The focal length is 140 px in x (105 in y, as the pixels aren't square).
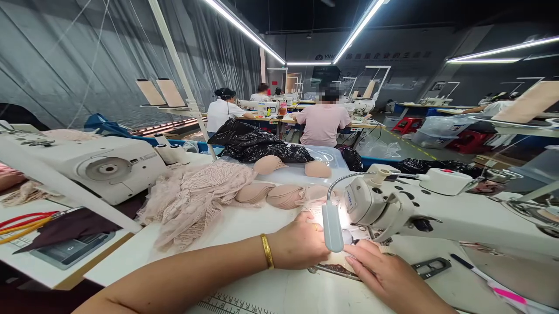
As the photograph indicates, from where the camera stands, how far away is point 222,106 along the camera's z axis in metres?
1.326

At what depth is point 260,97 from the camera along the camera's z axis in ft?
7.310

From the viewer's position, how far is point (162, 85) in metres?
0.431

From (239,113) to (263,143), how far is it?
39.85 inches

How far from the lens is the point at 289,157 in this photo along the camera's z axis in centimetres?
56.1

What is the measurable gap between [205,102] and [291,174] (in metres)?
3.474

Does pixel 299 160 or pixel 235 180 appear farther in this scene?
pixel 299 160

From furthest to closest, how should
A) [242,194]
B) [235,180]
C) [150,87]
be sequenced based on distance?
[150,87], [235,180], [242,194]

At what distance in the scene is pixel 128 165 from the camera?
1.185ft

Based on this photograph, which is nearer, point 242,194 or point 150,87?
point 242,194

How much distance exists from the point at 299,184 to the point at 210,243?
0.298 metres

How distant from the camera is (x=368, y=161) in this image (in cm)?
78.5

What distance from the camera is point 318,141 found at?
50.36 inches

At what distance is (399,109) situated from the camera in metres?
3.568

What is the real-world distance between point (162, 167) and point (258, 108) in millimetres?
1436

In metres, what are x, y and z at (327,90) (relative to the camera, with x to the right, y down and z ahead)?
(1.728, -3.116, 4.791)

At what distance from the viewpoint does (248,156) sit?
22.02 inches

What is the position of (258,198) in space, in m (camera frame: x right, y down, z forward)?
(-0.061, 0.161, 0.398)

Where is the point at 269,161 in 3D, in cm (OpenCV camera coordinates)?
(-3.6, 2.3, 51.9)

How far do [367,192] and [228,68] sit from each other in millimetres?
4379

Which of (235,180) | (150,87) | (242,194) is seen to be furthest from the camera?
(150,87)

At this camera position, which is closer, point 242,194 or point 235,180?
point 242,194

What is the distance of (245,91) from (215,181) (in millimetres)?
4686
